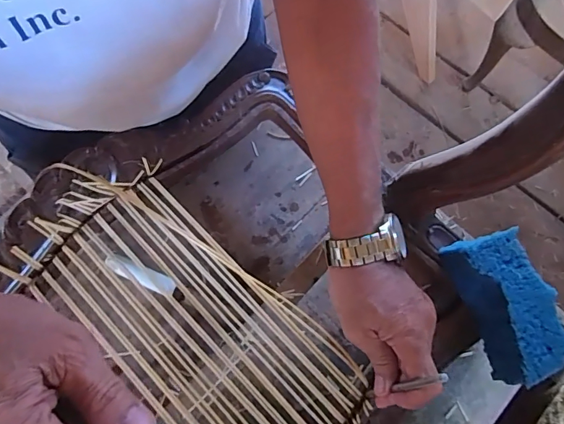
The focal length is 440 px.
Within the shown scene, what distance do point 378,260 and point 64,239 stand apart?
321 mm

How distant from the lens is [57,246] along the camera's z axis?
0.459 metres

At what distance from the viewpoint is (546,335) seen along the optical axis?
40.7 centimetres

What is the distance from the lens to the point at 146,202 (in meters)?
0.475

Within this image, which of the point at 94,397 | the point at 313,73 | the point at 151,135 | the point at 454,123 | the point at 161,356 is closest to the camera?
the point at 94,397

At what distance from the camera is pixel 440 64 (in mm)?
1469

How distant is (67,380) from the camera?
239mm

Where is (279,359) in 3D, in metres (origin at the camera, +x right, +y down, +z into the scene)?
(-0.002, 0.144, 0.439)

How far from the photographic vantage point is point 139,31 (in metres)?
0.284

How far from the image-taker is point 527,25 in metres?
1.063

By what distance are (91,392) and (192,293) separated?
214 millimetres

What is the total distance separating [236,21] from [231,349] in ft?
1.080

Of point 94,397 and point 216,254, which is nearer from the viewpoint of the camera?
point 94,397

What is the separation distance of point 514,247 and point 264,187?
1.023ft

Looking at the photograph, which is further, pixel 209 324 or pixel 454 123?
pixel 454 123

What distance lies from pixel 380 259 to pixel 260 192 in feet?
0.860

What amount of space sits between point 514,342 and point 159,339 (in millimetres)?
336

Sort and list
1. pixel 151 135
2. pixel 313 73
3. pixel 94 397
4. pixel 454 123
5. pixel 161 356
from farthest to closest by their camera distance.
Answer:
pixel 454 123 → pixel 151 135 → pixel 161 356 → pixel 313 73 → pixel 94 397

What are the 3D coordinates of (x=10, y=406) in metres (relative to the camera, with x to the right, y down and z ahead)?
(-0.131, 0.093, 0.216)

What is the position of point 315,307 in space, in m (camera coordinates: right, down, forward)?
(0.036, 0.103, 0.482)

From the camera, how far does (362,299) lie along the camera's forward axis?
1.193 feet

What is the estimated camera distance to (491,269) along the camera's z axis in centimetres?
41.9
